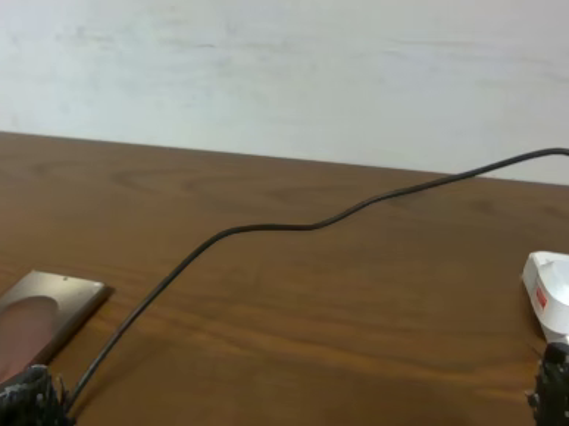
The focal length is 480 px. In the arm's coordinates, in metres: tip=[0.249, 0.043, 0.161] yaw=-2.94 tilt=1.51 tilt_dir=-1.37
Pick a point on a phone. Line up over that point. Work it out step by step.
Phone: at (24, 326)
Spot straight below the gripper: below the picture
Gap right in the picture ≈ -0.177 m
Gap up in the picture ≈ 0.190 m
Picture right, in the arm's axes = (cos(yaw), sin(yaw)) = (cos(-2.94), sin(-2.94)) = (-0.980, -0.200)
Picture up, in the arm's axes = (-sin(yaw), cos(yaw)) = (0.200, -0.980)
Move = gap right * picture right + gap up * picture up = -0.177 * (-0.980, -0.200) + 0.190 * (0.200, -0.980) = (0.211, -0.151) m
Target = tip + move = (0.249, 0.043) + (0.211, -0.151) = (0.460, -0.108) m
Length of the move = sqrt(0.211^2 + (-0.151)^2) = 0.259 m
Lined up before moving (within 0.02 m)? 0.259 >= 0.02, so no
